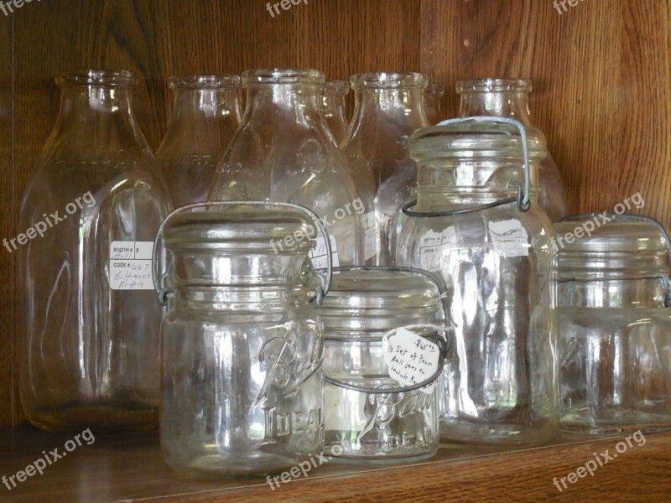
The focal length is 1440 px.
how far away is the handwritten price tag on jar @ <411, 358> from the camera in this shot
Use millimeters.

760 mm.

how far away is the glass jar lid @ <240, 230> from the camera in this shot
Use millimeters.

722 mm.

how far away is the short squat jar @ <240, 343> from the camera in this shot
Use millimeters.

721 mm.

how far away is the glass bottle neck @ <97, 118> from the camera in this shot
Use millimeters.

878 mm.

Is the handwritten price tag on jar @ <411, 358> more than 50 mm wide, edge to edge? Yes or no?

No.

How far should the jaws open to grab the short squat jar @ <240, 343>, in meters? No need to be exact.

0.08 m.

